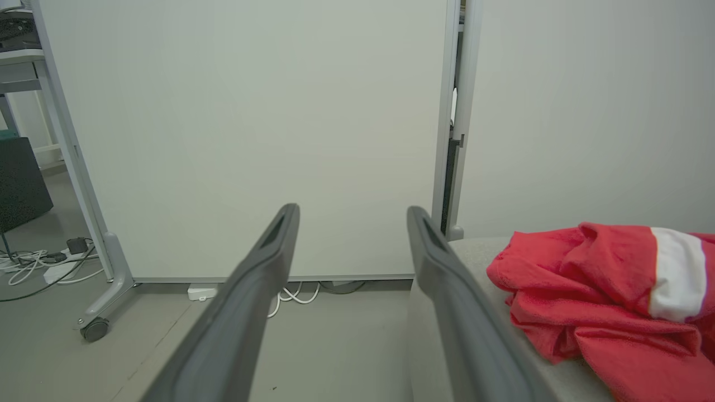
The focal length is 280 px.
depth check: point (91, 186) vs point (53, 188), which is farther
point (53, 188)
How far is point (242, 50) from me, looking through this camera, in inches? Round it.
25
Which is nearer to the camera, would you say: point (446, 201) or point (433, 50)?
point (433, 50)
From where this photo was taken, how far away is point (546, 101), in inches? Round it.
26
